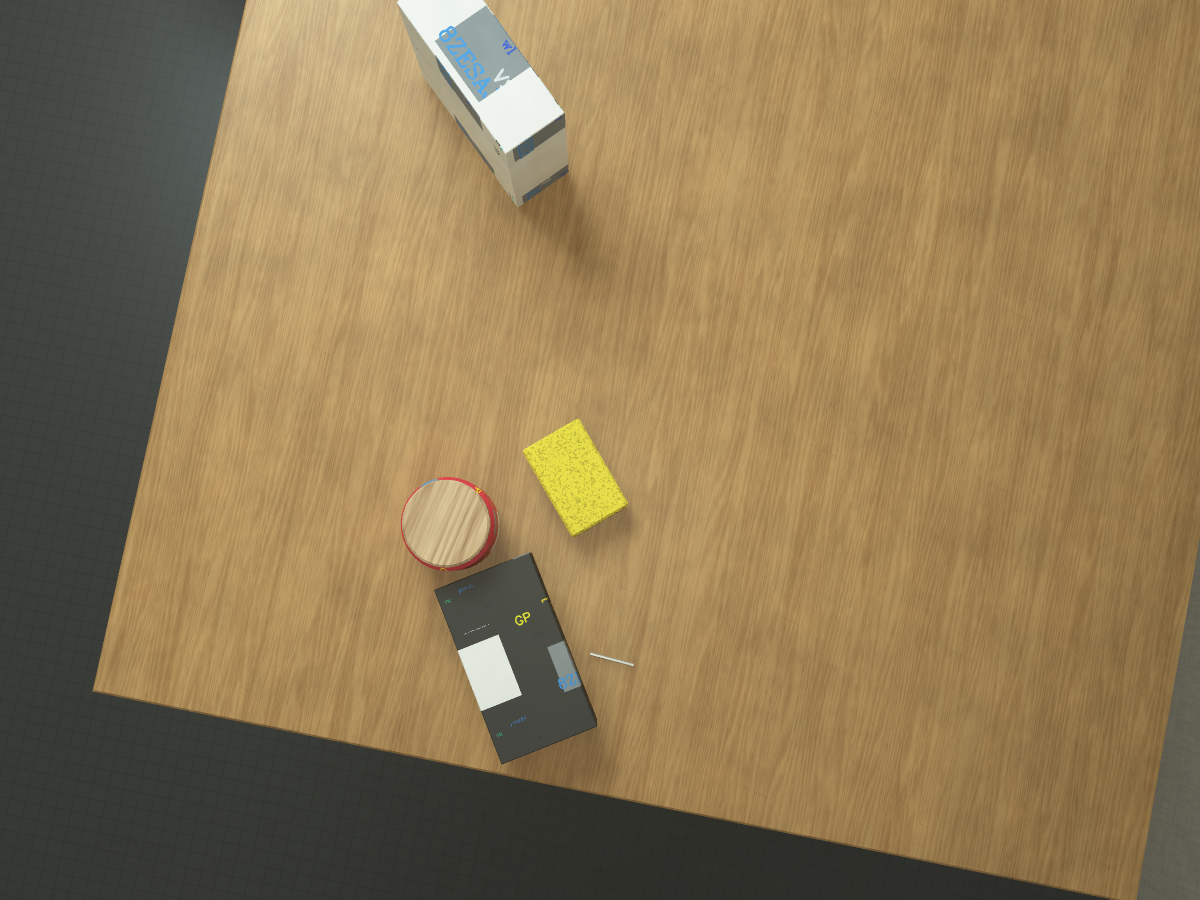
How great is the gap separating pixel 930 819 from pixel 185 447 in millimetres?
776

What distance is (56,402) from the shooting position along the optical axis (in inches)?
91.64

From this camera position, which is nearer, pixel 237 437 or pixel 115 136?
pixel 237 437

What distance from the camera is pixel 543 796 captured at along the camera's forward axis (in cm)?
229.1

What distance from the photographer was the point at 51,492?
231.9 cm

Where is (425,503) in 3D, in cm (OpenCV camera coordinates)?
(-15.3, 4.7, 136.2)

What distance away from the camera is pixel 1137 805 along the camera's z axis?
144.2 centimetres

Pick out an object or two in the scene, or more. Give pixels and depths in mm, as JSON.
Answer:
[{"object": "jar", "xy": [449, 524], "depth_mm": 1361}, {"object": "sponge", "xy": [575, 478], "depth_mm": 1429}]

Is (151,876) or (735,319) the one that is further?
(151,876)

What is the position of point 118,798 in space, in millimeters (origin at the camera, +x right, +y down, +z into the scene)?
(-708, 513, 2289)

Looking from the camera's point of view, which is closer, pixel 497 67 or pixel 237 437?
pixel 497 67

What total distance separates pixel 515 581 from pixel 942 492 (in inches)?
16.17

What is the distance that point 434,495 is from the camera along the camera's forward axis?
53.63 inches

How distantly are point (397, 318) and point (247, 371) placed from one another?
150mm

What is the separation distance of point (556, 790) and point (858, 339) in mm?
1066

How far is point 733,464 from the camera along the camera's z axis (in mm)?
1462

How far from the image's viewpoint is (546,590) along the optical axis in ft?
4.745

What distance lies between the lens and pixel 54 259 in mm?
2342
